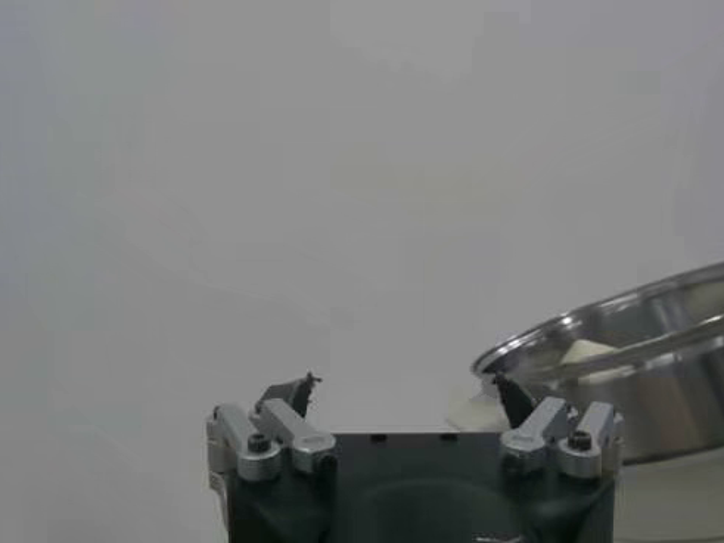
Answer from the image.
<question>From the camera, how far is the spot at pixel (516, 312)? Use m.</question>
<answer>0.771 metres</answer>
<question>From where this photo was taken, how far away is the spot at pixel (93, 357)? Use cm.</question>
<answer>70.4 centimetres</answer>
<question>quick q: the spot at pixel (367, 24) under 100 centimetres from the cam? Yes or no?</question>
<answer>yes</answer>
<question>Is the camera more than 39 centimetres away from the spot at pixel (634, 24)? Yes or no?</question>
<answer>yes</answer>
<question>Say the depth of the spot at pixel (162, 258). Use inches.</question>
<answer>28.5 inches</answer>
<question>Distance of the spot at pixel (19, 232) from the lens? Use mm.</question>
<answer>708 millimetres</answer>
